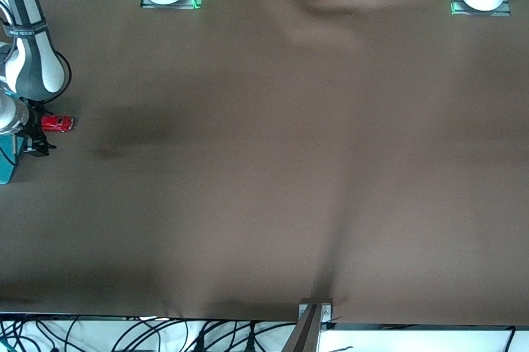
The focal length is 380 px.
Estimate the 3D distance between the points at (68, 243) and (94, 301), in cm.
17.2
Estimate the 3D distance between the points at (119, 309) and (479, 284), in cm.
91.7
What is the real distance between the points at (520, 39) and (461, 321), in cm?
86.4
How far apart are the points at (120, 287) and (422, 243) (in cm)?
79.0
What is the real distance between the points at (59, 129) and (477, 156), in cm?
120.8
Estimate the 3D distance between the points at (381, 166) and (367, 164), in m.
0.04
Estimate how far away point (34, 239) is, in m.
1.02
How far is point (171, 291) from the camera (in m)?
0.98
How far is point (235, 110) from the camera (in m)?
1.14
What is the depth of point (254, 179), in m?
1.07
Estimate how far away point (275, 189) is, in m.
1.06
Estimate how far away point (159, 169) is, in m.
1.08
